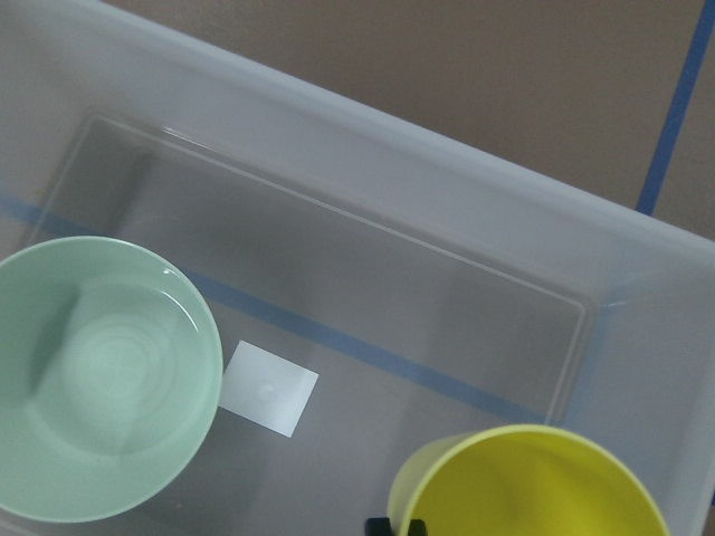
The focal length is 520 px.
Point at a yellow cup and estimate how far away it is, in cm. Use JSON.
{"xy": [520, 479], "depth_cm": 20.9}
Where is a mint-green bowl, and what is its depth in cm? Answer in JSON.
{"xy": [110, 345], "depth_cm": 26.4}
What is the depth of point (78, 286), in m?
0.261
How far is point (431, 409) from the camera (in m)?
0.272
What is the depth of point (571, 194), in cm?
18.6
